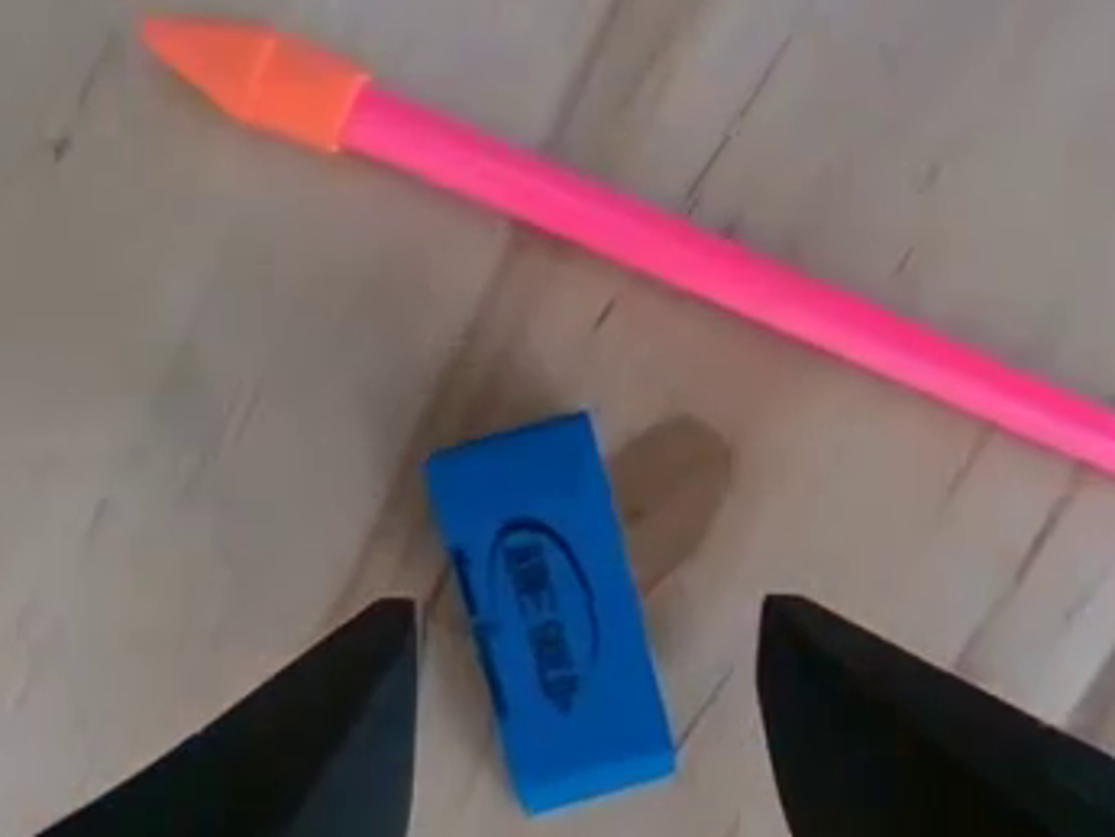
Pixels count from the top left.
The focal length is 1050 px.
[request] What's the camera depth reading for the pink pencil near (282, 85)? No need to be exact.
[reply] About 5 inches
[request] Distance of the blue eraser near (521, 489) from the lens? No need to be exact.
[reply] About 5 inches
